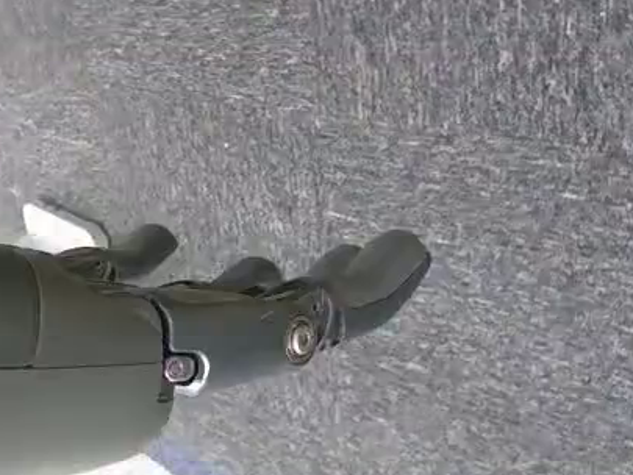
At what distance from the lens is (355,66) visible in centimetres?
70.7

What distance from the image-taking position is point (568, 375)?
27.21 inches

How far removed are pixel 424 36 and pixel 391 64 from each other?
4.8 cm

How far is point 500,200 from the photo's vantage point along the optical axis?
2.177 feet

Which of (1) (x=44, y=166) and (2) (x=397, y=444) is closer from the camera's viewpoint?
(2) (x=397, y=444)

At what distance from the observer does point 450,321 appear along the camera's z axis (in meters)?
0.754

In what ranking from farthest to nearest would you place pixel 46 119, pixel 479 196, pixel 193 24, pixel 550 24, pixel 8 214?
pixel 8 214 > pixel 46 119 > pixel 193 24 > pixel 479 196 > pixel 550 24

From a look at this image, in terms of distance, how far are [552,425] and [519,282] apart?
0.516 ft

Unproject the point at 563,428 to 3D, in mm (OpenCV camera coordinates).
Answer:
(242, 189, 717)

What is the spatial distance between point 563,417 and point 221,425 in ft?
1.926

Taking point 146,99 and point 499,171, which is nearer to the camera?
point 499,171

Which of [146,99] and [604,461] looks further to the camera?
[146,99]

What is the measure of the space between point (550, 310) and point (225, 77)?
45.8cm

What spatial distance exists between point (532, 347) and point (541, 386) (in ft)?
0.140

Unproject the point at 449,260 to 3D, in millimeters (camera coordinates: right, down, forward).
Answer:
(135, 22, 727)

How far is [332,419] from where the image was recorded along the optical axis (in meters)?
0.938

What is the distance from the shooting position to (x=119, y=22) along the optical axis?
93.4 centimetres

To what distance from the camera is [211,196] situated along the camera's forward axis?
3.085 feet

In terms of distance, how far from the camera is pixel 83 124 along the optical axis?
1095mm

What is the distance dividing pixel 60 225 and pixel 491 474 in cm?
84.4

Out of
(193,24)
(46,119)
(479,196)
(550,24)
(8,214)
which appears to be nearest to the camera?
(550,24)

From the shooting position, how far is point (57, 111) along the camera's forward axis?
1136mm

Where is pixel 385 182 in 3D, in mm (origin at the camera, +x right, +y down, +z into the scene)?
(72, -61, 742)
